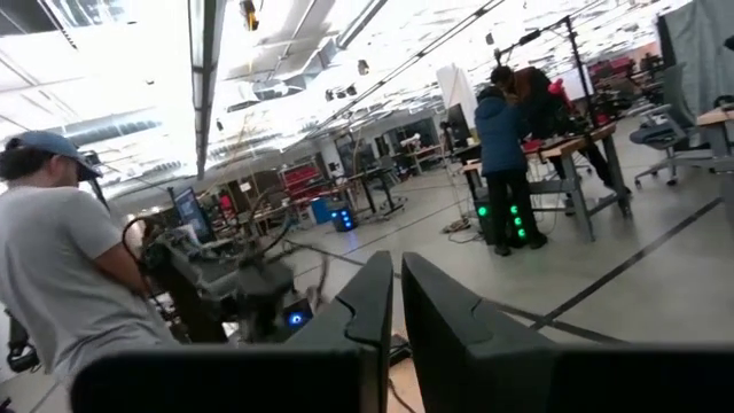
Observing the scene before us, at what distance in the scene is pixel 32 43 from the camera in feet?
9.587

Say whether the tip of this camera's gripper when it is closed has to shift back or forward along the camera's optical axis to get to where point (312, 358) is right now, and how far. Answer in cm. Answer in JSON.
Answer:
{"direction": "back", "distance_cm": 7.4}

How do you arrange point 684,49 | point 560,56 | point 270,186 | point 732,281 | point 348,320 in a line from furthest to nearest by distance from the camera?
point 270,186 → point 560,56 → point 684,49 → point 732,281 → point 348,320

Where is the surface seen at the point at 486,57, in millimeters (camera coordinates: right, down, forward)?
(1544, -1846, 4704)

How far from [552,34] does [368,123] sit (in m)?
2.667

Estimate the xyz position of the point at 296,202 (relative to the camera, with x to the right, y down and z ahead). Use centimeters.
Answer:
(-104.9, -1.5, 568.7)

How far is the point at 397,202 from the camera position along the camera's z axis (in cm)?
661.2

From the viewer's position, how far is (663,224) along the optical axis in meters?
2.962

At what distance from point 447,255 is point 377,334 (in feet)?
13.045

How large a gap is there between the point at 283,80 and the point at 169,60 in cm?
181.7

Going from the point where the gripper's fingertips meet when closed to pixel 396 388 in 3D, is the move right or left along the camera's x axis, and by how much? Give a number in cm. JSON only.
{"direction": "right", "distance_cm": 5.0}

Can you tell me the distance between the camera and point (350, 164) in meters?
5.800

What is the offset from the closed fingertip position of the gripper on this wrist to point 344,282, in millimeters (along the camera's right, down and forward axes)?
(-235, 847, 3955)

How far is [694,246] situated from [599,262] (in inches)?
22.52

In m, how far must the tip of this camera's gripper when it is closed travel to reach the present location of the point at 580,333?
2.369

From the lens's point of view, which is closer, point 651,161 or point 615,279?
point 615,279

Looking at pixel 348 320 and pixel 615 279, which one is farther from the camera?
pixel 615 279

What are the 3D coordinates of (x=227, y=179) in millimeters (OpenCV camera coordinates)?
(-1925, -334, 5201)

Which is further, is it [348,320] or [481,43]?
[481,43]

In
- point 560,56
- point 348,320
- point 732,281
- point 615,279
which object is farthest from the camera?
point 560,56

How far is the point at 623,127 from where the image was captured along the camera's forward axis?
15.716 feet

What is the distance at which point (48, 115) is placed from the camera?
376.3 centimetres

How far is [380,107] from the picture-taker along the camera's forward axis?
5464 mm

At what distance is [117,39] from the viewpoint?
3.100 m

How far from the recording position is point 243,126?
203.50 inches

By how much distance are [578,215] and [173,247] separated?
325.5 centimetres

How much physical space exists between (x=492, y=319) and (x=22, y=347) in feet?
6.836
